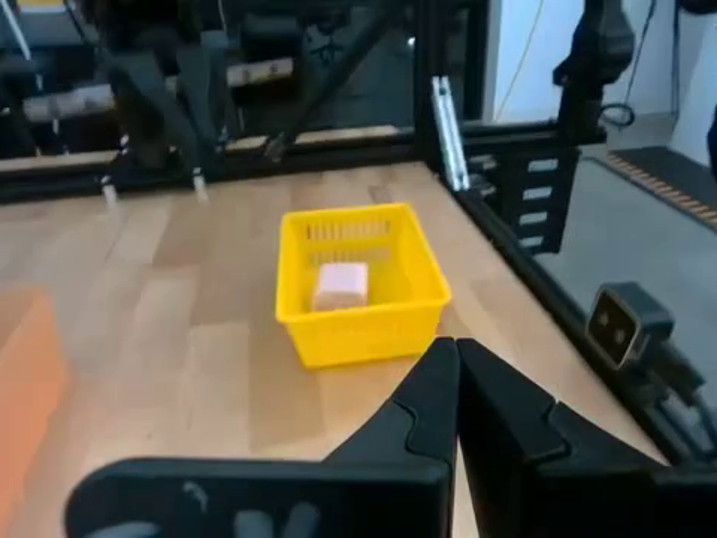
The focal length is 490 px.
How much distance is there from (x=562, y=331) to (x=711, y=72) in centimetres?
356.0

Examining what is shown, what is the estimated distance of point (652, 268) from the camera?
6.374ft

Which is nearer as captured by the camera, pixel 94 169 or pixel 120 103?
pixel 120 103

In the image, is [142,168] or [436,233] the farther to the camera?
[142,168]

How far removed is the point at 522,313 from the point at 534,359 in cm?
5.5

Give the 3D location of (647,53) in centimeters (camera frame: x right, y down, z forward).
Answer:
(211.1, -157.9, 336.3)

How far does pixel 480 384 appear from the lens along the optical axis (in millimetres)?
78

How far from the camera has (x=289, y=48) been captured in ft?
1.129

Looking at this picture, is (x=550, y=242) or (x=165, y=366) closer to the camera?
(x=165, y=366)

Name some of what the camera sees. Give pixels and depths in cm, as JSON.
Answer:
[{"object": "pink block", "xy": [341, 284], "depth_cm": 38.4}]

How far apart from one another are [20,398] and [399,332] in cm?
22.5

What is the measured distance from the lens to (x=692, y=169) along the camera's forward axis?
2834mm

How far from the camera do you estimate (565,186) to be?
0.728 m

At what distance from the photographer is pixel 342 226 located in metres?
0.435

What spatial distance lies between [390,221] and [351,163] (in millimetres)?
264

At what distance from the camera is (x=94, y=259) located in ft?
1.633

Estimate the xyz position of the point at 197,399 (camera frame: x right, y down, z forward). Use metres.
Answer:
(-0.106, 0.087, 0.330)

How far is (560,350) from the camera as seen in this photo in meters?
0.348
